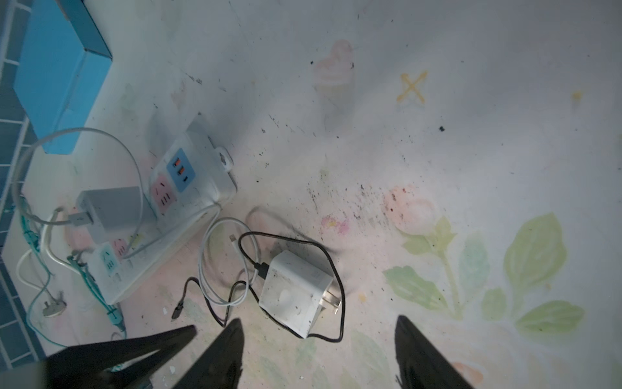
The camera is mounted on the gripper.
<question>What depth does the camera see point <242, 74> at? Answer in a sentence.</question>
<answer>The camera is separated from point <242, 74> by 22.7cm.</answer>
<question>Please determine whether the seated plug seen at <111, 210> is closer to the camera than point <133, 52>. Answer yes or no.</question>
<answer>yes</answer>
<question>What's the difference between how far point <161, 323> is and how far point <318, 17> is from the camera? Answer in a sentence.</question>
<answer>Measured from the camera, point <161, 323> sits behind point <318, 17> by 15.3cm.</answer>
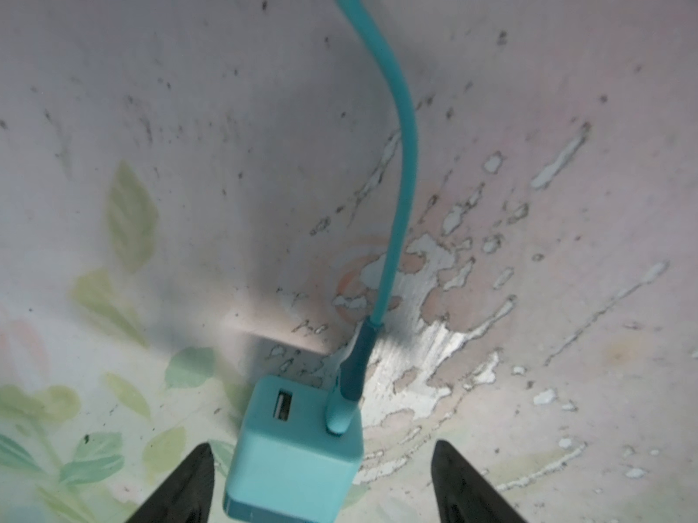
<question>What depth does the camera see point <401, 259> at? Answer in a sentence.</question>
<answer>The camera is separated from point <401, 259> by 8.8cm.</answer>
<question>Please determine whether point <123, 110> is closer to the camera than point <486, 473>. Answer yes or no.</question>
<answer>yes</answer>
<question>What's the difference between how far point <520, 410> is and how far the mint-teal plug seen at <293, 452> is from the camera? Answer in a sentence.</question>
<answer>Measured from the camera, point <520, 410> sits behind the mint-teal plug seen at <293, 452> by 2.6cm.</answer>
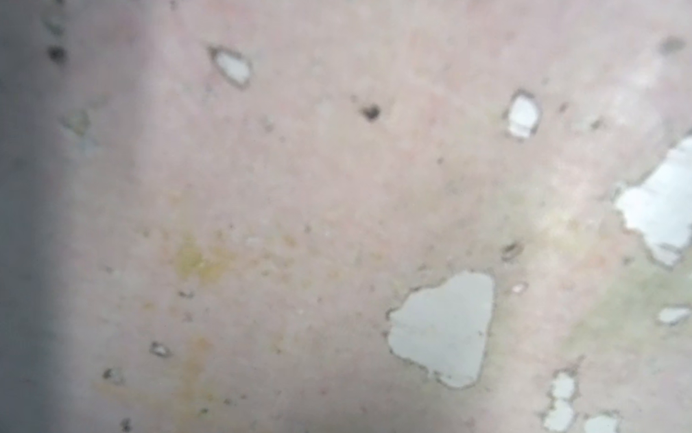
<question>What depth does the camera see the floral mat seen at <413, 158> at? Answer in a sentence.</question>
<answer>The camera is separated from the floral mat seen at <413, 158> by 6.0cm.</answer>
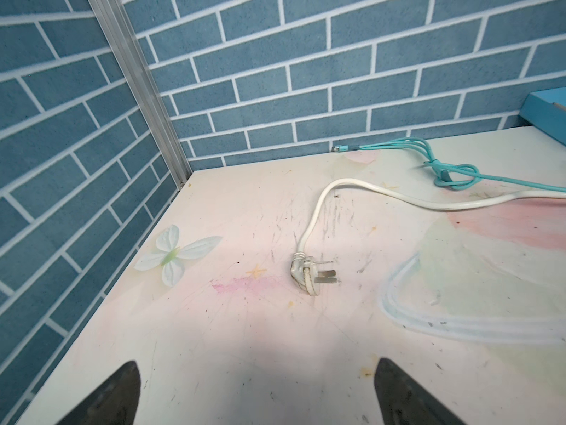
<question>What depth does the camera see the pronged wall plug seen at <306, 273> at? Answer in a sentence.</question>
<answer>The camera is separated from the pronged wall plug seen at <306, 273> by 23.6cm.</answer>
